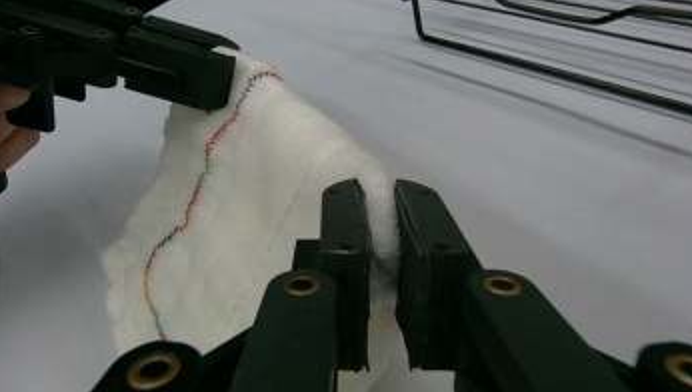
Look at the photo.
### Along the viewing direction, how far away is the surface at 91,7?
Around 171 mm.

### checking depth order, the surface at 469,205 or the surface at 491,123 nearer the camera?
The surface at 469,205.

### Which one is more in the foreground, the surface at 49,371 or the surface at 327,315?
The surface at 327,315.

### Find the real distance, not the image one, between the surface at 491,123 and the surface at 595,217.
Around 75 mm.

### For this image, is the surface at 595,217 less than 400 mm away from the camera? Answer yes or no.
Yes.

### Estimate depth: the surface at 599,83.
Around 230 mm.

